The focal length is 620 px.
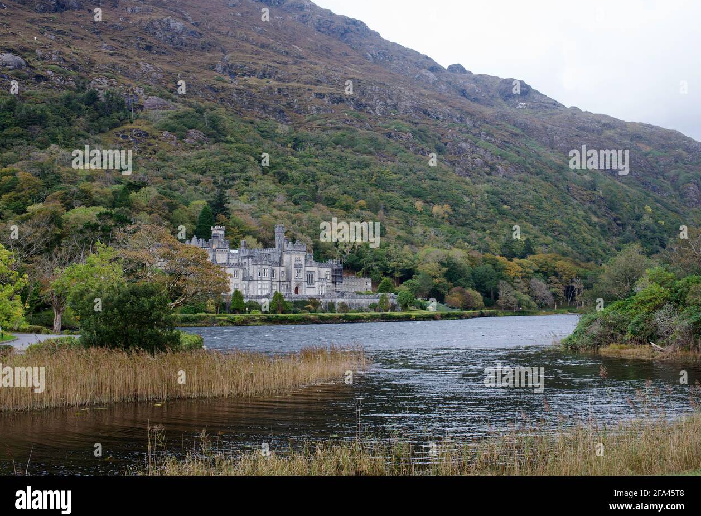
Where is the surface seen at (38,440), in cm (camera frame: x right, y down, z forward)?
(-826, 484, 1631)

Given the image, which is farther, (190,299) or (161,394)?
(190,299)

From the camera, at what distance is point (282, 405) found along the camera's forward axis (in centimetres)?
2163

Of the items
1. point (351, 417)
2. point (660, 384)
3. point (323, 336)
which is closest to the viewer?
point (351, 417)

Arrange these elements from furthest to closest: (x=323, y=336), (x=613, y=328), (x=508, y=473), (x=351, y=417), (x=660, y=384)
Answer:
(x=323, y=336) > (x=613, y=328) > (x=660, y=384) > (x=351, y=417) > (x=508, y=473)

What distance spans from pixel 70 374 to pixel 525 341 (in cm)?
4009

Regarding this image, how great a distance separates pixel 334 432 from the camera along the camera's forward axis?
1716 cm

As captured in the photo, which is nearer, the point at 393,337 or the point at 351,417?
the point at 351,417

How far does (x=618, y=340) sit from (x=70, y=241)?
50393 mm

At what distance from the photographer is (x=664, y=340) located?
36551 millimetres

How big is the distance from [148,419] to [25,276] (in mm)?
20742

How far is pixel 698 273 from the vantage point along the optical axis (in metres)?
42.6

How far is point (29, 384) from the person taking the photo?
20042mm

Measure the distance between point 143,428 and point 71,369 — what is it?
501cm

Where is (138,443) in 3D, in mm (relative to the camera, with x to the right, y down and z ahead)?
(-5546, 4847, 16095)

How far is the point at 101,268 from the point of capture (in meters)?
38.4

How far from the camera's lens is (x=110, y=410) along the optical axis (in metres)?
20.3

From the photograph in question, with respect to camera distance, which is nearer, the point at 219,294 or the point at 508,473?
the point at 508,473

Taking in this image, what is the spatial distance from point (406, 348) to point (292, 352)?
17.3 meters

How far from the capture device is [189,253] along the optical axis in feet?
133

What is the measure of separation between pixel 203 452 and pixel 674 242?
46.0 meters

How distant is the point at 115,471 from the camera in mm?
13533
